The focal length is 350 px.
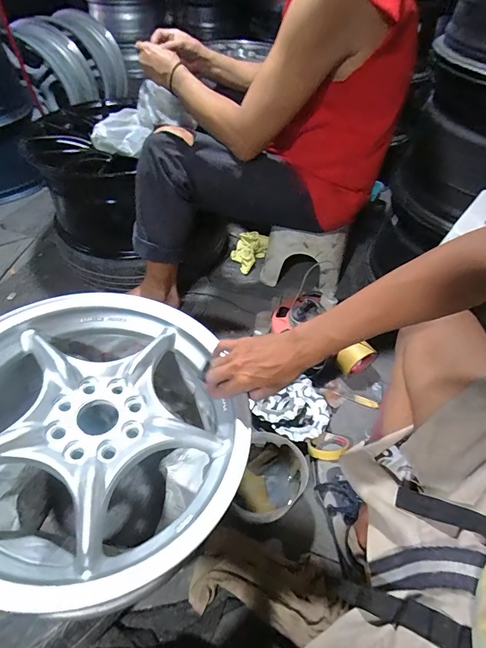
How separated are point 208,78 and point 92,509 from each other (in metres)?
0.957

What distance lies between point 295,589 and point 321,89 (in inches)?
35.05

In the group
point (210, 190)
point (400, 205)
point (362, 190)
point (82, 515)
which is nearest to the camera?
point (82, 515)

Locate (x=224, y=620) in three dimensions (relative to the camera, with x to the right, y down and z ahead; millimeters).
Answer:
(-31, 486, 579)

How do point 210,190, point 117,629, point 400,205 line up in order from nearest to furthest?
point 117,629, point 210,190, point 400,205

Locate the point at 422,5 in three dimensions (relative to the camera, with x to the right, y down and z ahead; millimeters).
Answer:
(504, -895, 990)

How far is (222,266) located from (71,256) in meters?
0.441

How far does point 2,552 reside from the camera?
38.0cm

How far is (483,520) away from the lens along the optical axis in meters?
0.355

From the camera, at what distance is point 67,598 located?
0.336m

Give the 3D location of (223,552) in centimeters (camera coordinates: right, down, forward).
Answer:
(-3.4, 39.1, 60.2)

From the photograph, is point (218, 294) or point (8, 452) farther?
point (218, 294)

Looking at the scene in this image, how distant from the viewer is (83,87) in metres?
1.455

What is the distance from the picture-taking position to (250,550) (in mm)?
618

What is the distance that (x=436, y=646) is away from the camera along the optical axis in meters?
0.293

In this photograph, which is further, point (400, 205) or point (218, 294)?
point (218, 294)

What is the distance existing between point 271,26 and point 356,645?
4.854 ft

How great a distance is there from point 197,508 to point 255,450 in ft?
1.013

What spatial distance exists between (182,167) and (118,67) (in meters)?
1.301

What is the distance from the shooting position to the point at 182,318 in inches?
23.38

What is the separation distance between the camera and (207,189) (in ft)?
2.461

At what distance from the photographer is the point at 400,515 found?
0.423 meters

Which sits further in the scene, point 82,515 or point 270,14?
point 270,14
